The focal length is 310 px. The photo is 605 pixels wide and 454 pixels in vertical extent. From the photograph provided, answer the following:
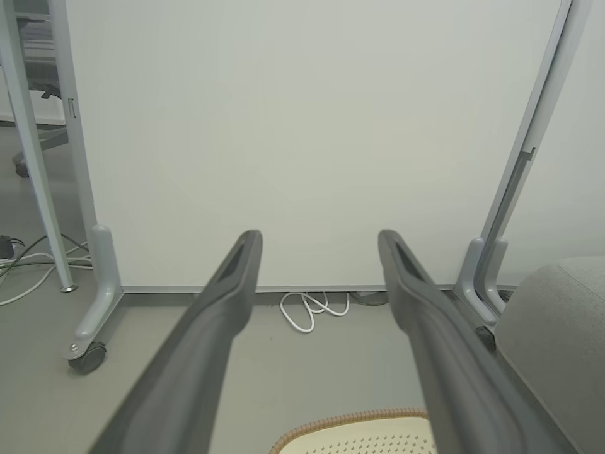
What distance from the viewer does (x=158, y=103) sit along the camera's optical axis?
61.1 centimetres

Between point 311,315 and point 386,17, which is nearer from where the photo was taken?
point 386,17

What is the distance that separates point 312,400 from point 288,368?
92mm

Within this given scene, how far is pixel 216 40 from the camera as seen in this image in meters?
0.57

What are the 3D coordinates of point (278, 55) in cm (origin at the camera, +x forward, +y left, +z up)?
(58.8, 4.5, 33.2)

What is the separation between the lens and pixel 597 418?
406 millimetres

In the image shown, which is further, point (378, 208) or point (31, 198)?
point (31, 198)

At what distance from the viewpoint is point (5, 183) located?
1523 millimetres

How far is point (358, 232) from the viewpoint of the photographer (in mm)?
785

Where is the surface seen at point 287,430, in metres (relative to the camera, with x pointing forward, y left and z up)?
(0.578, 0.028, -0.379)

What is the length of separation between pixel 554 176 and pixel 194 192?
92.4cm

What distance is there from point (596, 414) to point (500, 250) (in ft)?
1.68

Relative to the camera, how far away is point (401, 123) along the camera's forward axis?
0.66 m

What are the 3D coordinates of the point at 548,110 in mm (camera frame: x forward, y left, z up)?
(674, -599, 285)

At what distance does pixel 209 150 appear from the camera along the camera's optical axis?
65.9cm

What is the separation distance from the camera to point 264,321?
0.83 m

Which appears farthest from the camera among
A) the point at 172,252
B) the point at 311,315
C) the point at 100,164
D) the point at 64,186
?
the point at 64,186

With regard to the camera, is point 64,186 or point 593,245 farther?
point 64,186

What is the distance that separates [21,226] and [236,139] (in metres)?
1.06

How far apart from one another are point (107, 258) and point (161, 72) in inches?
17.20

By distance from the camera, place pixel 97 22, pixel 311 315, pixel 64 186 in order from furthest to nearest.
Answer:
pixel 64 186 → pixel 311 315 → pixel 97 22

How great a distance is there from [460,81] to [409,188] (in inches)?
10.33

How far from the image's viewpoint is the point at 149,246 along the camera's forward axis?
752 mm
